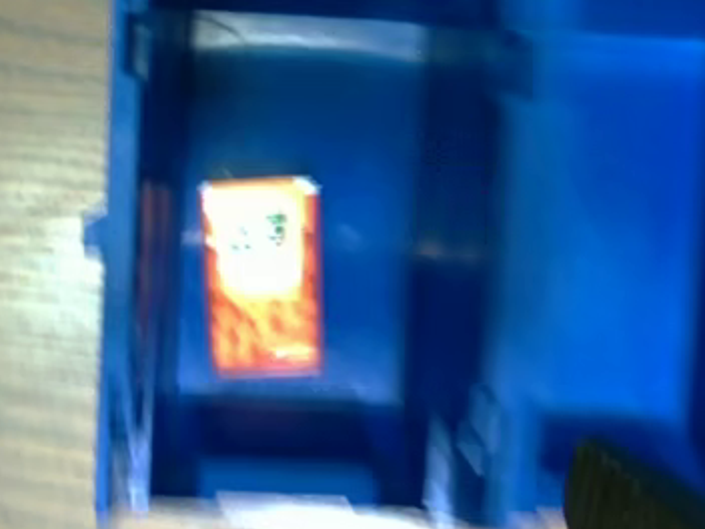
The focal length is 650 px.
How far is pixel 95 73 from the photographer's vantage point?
0.224 meters

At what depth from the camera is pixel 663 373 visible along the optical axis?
25.5cm

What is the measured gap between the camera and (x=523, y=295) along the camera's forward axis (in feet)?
0.546

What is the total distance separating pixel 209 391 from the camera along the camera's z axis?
235mm

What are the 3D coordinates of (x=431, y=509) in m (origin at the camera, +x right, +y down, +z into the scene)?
(0.023, 0.073, 0.203)

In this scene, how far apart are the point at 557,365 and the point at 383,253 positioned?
76mm

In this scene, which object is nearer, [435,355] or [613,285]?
[435,355]

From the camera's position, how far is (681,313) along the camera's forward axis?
0.254 meters

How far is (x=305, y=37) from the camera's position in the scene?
9.02 inches

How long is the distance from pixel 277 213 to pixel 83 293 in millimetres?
87

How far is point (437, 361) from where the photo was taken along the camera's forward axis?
8.35 inches

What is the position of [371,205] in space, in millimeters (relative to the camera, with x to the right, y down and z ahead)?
(6, -21, 237)

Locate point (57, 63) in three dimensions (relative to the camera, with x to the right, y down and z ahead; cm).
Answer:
(-10.8, -7.3, 22.1)

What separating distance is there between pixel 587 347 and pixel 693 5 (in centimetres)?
11.9

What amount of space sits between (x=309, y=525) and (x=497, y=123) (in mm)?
163

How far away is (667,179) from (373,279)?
11.2cm

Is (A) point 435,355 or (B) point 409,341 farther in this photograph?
(B) point 409,341

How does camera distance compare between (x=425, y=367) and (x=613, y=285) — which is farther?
(x=613, y=285)

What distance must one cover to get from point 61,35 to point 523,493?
0.688ft

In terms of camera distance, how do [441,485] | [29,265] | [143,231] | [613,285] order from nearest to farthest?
[143,231], [441,485], [29,265], [613,285]

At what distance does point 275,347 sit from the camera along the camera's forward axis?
208 mm

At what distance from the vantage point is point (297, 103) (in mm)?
231

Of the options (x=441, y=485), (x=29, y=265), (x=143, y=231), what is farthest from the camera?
(x=29, y=265)
